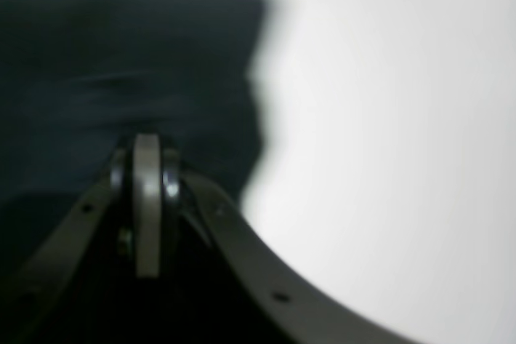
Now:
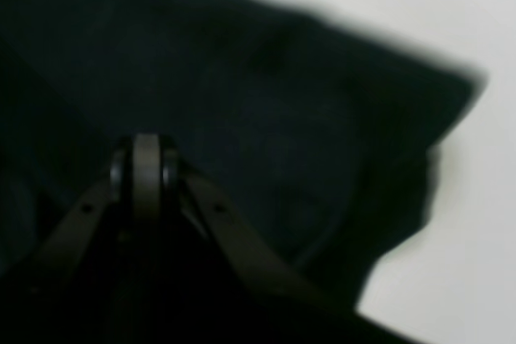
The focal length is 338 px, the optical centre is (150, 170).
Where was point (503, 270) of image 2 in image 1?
[348, 202]
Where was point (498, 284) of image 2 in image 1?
[346, 216]
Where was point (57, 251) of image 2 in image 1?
on the gripper
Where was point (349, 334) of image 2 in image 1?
on the gripper
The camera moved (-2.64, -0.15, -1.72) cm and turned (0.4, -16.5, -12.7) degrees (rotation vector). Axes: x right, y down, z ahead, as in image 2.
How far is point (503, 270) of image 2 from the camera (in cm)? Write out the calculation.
Same point in image 1: (348, 202)
Lens distortion: too large to triangulate
Depth ~ 17.9 cm
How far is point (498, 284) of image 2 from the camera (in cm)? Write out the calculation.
Same point in image 1: (346, 216)
Lens distortion: too large to triangulate
Depth ~ 17.9 cm
